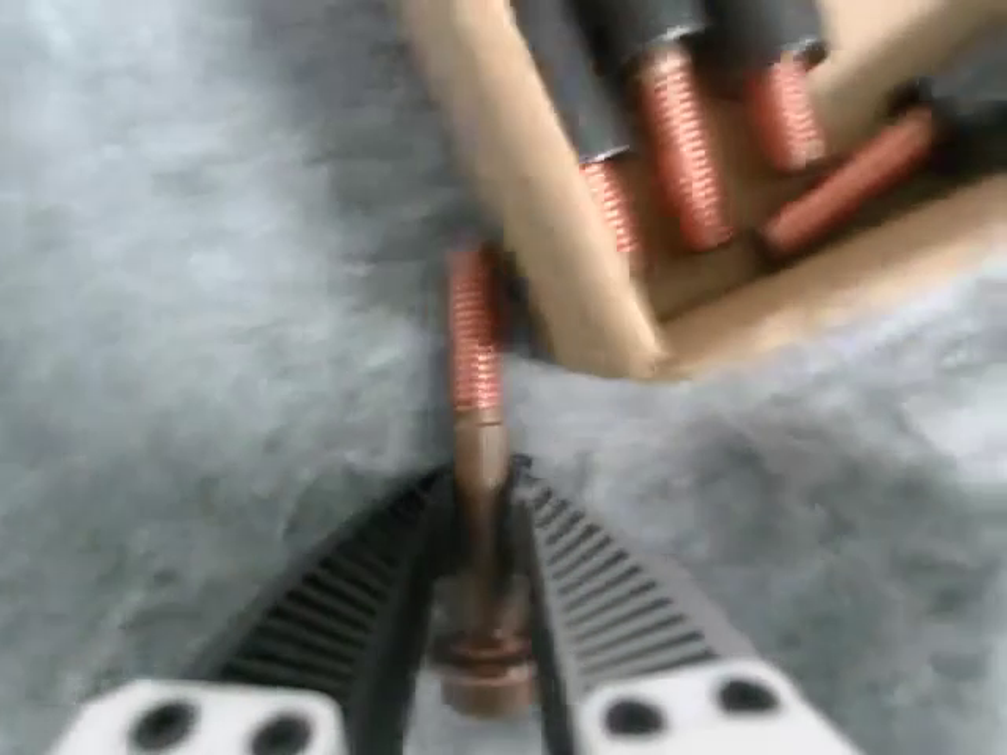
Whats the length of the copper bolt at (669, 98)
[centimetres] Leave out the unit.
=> 3.2
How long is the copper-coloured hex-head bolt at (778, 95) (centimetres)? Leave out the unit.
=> 1.7
